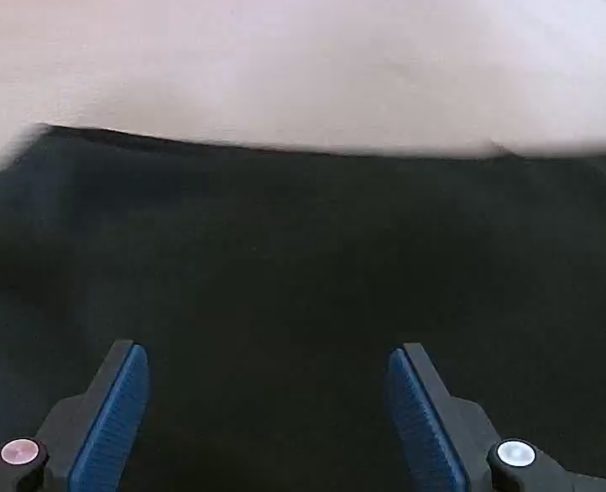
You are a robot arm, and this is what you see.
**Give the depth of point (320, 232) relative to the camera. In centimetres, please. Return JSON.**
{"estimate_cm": 21.5}

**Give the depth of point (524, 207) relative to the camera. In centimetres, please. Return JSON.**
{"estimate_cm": 26.4}

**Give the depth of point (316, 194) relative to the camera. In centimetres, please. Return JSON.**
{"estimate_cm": 22.3}

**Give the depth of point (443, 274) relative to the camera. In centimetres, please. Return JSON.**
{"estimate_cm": 22.4}

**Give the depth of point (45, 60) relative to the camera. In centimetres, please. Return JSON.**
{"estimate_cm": 22.8}

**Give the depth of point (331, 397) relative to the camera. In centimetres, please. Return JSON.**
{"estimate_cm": 18.1}

